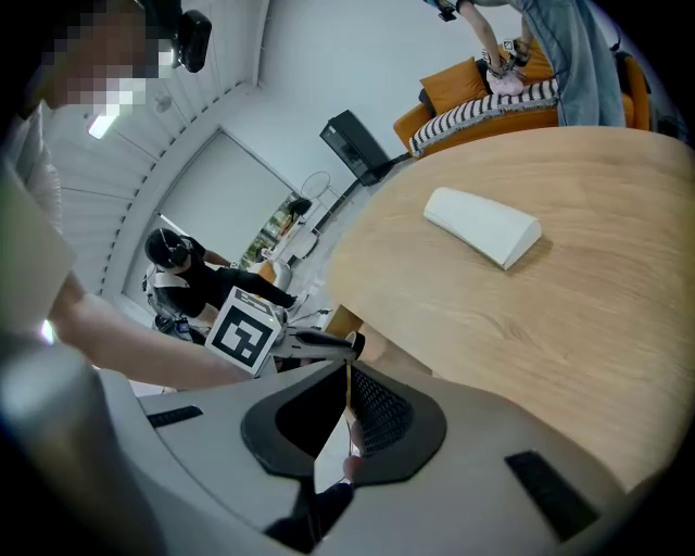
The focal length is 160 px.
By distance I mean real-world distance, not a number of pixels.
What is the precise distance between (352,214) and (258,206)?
1.626 metres

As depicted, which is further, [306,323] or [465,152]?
[306,323]

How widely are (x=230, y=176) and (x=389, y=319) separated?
321.1 centimetres

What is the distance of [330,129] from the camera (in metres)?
1.631

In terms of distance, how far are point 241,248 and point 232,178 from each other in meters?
1.170

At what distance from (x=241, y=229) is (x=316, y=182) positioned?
56.90 inches

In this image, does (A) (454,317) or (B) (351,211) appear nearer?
(A) (454,317)

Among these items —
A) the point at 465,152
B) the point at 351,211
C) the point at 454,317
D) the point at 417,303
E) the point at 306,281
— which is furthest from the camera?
the point at 351,211

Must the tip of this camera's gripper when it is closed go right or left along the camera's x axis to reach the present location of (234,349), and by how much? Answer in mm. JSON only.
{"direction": "left", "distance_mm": 116}

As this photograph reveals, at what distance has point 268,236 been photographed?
2.597 meters

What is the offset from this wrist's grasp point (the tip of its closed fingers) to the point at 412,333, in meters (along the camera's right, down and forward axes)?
(0.076, 0.004, 0.059)

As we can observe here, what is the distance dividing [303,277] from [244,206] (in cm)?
167.9

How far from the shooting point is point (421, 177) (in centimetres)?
34.5

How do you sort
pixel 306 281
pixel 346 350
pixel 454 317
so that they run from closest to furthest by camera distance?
pixel 454 317, pixel 346 350, pixel 306 281

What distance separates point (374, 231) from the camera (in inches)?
14.02

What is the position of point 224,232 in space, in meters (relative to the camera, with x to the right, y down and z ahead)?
(-2.031, -0.792, 2.269)

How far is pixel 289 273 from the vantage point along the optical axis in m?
2.304

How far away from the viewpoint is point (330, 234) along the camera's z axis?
2.172 m

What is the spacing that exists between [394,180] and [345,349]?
0.486 m

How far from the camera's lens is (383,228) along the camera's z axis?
0.335 m

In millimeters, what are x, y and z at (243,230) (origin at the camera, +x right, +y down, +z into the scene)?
(-1730, -836, 2400)

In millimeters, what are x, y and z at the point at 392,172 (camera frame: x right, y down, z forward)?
(605, -1488, 1963)

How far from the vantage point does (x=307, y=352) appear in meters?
0.195

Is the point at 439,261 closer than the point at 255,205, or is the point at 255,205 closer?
the point at 439,261

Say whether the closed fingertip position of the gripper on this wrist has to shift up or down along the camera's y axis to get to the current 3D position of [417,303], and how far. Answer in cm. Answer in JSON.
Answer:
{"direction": "up", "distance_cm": 2.7}

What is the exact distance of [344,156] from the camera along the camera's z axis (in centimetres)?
197.1

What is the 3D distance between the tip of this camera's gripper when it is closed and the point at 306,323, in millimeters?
1219
